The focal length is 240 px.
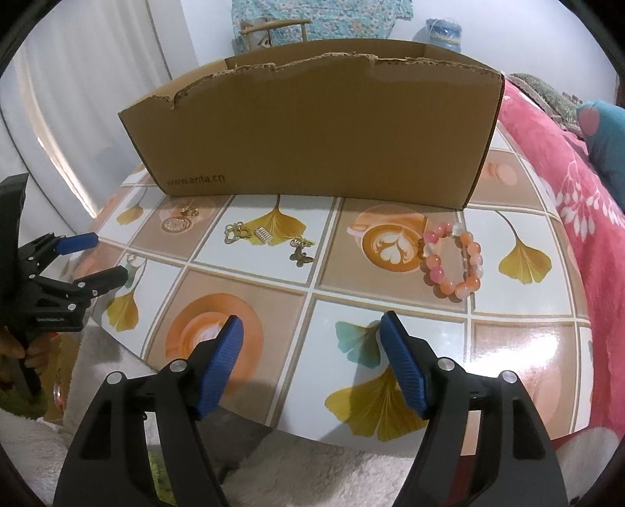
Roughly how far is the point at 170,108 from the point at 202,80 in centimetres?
3.8

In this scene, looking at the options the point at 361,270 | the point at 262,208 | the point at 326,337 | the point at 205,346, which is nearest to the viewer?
the point at 205,346

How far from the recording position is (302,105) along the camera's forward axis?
4.88 inches

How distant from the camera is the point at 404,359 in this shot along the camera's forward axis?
8.2 cm

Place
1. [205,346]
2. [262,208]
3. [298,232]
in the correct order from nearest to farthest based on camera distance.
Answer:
[205,346]
[298,232]
[262,208]

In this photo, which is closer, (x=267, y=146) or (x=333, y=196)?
(x=267, y=146)

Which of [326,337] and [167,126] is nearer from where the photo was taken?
[326,337]

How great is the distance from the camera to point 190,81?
207 mm

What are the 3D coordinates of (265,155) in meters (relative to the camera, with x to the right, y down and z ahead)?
(-0.032, -0.075, 0.162)

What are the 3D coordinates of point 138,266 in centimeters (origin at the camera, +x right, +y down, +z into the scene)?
(-15.1, 0.7, 17.3)

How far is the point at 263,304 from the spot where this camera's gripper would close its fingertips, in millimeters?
32

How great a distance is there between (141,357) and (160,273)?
2.70 inches

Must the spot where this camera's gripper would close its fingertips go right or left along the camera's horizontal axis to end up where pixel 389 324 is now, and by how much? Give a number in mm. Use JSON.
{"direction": "right", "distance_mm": 35}

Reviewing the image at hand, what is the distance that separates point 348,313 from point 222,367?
7.3cm

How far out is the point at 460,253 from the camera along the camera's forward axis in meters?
0.140

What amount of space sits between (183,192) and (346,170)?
6.53 inches

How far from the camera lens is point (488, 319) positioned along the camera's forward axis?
0.365 ft

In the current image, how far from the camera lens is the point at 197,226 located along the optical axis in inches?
7.45

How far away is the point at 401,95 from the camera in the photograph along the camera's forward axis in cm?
10.5

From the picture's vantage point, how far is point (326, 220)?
0.566 ft

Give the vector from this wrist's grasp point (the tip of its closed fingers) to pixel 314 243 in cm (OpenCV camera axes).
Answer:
(0.2, -4.6, 3.1)

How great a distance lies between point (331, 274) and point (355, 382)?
66 mm

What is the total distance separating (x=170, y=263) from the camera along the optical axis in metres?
0.169

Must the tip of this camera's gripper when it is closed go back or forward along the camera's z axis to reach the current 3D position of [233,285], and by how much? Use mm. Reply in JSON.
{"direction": "forward", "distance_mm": 20}

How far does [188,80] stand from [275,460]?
1.182 feet

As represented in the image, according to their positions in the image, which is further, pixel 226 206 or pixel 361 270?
pixel 226 206

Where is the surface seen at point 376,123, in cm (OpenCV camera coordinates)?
(4.0, -8.1, 12.4)
